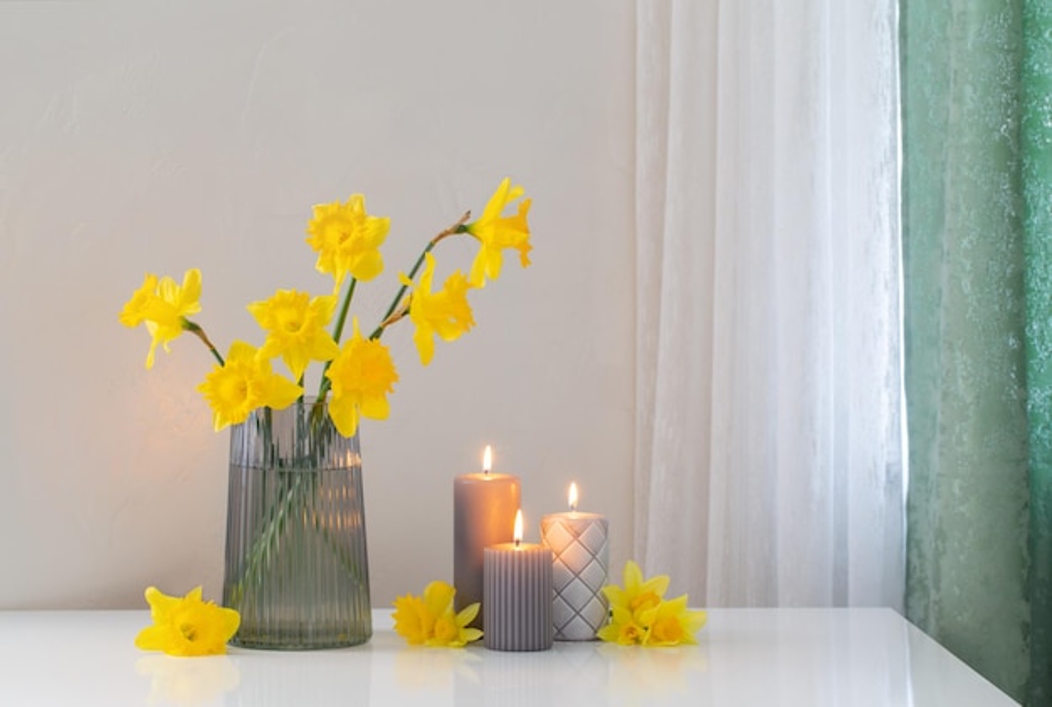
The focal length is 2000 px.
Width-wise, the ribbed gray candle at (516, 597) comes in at 6 cm.
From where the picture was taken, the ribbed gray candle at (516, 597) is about 178 cm away.
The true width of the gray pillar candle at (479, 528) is 6 cm.
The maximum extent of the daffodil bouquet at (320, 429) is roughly 40 cm.
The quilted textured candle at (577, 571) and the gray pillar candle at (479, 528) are 10 cm apart.
